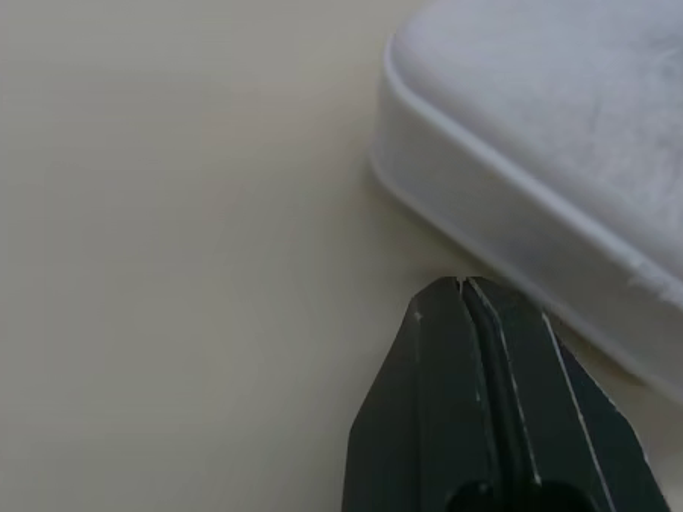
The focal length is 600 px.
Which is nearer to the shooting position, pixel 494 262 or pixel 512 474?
pixel 512 474

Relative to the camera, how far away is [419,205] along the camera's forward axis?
102 millimetres

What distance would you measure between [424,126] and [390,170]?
0.053ft

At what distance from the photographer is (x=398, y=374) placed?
0.223 ft

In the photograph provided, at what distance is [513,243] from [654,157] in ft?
0.074

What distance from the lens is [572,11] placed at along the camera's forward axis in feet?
0.303

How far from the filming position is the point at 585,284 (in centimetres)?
8.2

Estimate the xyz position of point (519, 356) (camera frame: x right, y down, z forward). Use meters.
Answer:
(0.020, 0.011, 0.065)

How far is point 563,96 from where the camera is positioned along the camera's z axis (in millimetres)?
83

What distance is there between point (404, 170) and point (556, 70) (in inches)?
1.10

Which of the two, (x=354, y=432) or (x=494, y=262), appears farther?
(x=494, y=262)

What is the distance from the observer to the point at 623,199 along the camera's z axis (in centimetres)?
7.4

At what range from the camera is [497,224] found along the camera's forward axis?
0.087 meters

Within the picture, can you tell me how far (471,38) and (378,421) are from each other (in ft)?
0.190

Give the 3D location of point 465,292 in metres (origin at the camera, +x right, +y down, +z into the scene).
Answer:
(0.016, 0.005, 0.076)

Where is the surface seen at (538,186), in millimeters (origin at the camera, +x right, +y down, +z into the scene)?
(27, -9, 79)

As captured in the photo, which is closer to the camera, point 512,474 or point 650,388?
point 512,474

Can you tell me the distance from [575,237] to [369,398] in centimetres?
3.5

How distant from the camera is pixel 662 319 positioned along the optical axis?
2.96 inches

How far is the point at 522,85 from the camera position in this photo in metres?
0.083
